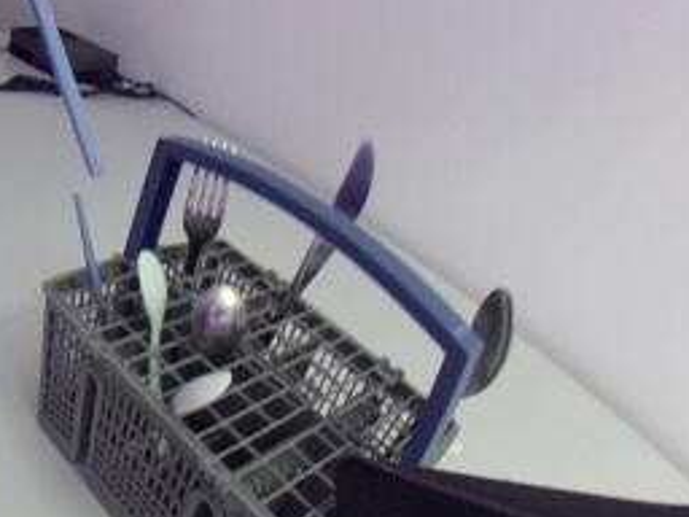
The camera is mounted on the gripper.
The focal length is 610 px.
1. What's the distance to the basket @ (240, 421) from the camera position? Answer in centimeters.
roughly 29.1 cm
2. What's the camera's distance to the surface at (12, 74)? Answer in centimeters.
roughly 96.7 cm
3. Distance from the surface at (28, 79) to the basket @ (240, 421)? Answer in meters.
roughly 0.891 m
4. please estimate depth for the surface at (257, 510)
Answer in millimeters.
roughly 245 mm
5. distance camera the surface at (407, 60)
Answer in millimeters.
roughly 781 mm
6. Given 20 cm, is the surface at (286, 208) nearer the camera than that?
no
